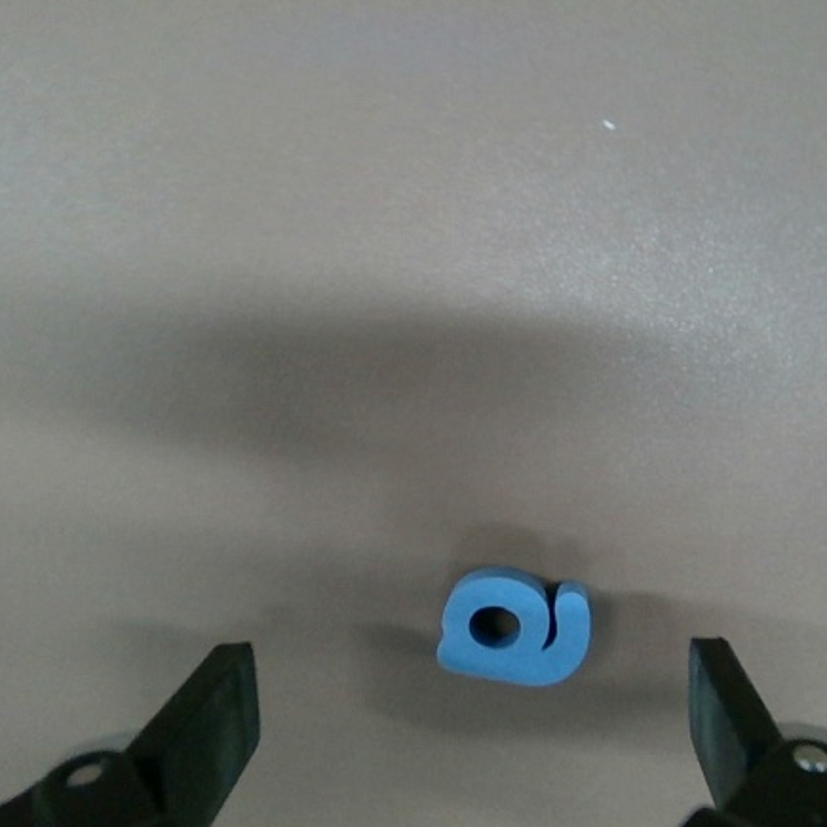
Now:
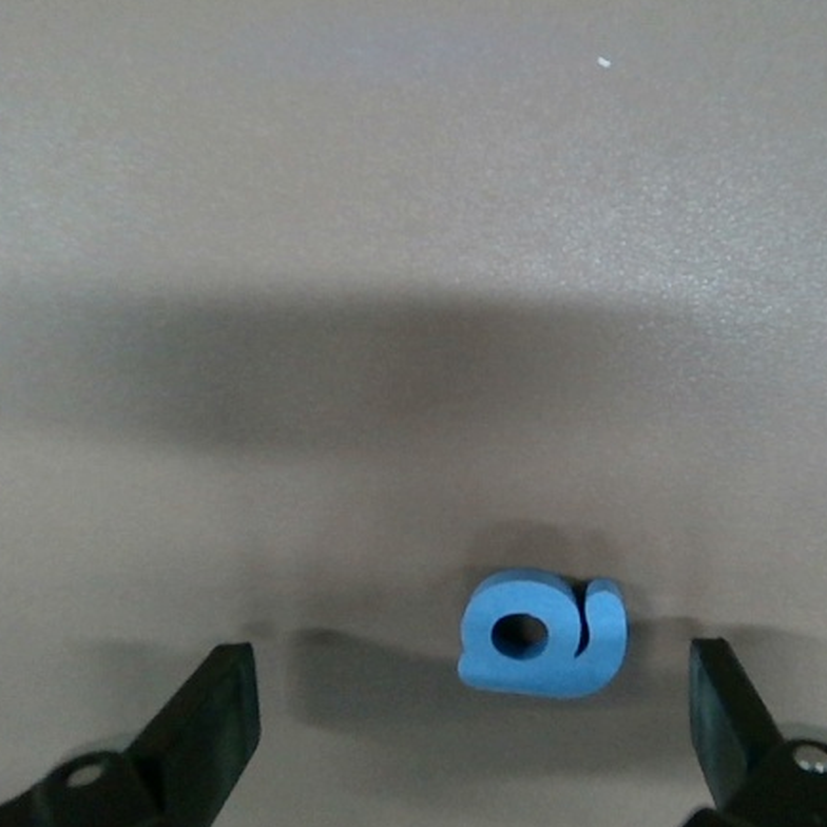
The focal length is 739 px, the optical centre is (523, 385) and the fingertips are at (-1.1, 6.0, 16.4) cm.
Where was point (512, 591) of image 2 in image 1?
[491, 586]
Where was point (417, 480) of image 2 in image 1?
[413, 481]
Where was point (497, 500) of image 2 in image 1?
[483, 505]
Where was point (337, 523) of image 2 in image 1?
[339, 518]
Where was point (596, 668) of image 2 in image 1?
[561, 660]
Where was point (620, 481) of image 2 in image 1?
[595, 495]
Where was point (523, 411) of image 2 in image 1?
[513, 426]
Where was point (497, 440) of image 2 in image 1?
[487, 450]
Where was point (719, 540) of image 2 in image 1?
[679, 555]
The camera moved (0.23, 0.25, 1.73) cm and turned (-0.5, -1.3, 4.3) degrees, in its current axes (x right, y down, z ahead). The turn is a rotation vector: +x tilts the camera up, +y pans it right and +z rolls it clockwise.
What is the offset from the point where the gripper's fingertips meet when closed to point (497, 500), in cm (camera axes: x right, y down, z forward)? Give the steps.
Match in image 1: (483, 505)
Lens distortion: small, but the parallax is too slight for a reliable depth
Estimated depth: about 14.8 cm
Right of the camera = (x - centre x) * depth / focal length = (497 - 523) * 14.8 / 739 = -0.5 cm
Down from the camera = (y - centre y) * depth / focal length = (500 - 385) * 14.8 / 739 = 2.3 cm
From the fingertips = (right, down, depth) - fingertips = (-0.5, 2.3, 14.8) - (-1.1, 6.0, 16.4) = (0.6, -3.7, -1.6) cm
Would closing now pinch that exact spot? no
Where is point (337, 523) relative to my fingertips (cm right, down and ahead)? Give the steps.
Match in image 1: (339, 518)
Lens distortion: small
With the camera's turn undone = (339, 518) rotated by (0.5, 1.3, -4.3) degrees = (367, 523)
Shift in x = 367 - 337 = 30 px
Pixels from centre = 367 - 523 = -156 px
Depth = (focal length * move right - pixels from centre * move ahead) / shift = (739 * 0.23 - (-156) * 1.73) / 30 = (169.97 - (-269.88)) / 30 = 439.85 / 30 = 14.7 cm
Right of the camera = (x - centre x) * depth / focal length = (337 - 523) * 14.7 / 739 = -3.7 cm
Down from the camera = (y - centre y) * depth / focal length = (523 - 385) * 14.7 / 739 = 2.7 cm
From the fingertips = (right, down, depth) - fingertips = (-3.7, 2.7, 14.7) - (-1.1, 6.0, 16.4) = (-2.6, -3.3, -1.7) cm
Would closing now pinch that exact spot? no
